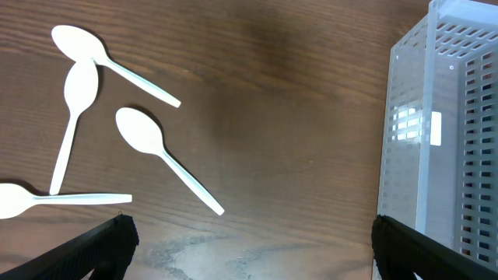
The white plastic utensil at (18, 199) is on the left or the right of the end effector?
With respect to the fingers, the white plastic utensil at (18, 199) is located on the left.
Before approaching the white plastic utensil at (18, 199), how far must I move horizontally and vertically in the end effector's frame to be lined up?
Aligning the claw with the white plastic utensil at (18, 199) in the end effector's frame takes 10.2 inches to the left and 4.3 inches down.
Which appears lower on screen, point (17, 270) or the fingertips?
In the image, point (17, 270) appears lower than the fingertips.
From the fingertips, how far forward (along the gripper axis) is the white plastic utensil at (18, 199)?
Along where the gripper points, the separation between its tips and the white plastic utensil at (18, 199) is 5.9 inches.
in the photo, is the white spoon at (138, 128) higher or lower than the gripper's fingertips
In the photo, the white spoon at (138, 128) appears higher than the gripper's fingertips.
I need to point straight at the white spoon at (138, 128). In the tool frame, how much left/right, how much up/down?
In the end effector's frame, pointing the fingers straight at the white spoon at (138, 128) calls for a shift of 5.2 inches to the left and 1.8 inches down.
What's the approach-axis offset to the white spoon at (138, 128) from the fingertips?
The forward offset of the white spoon at (138, 128) from the gripper's fingertips along the approach axis is 8.0 inches.
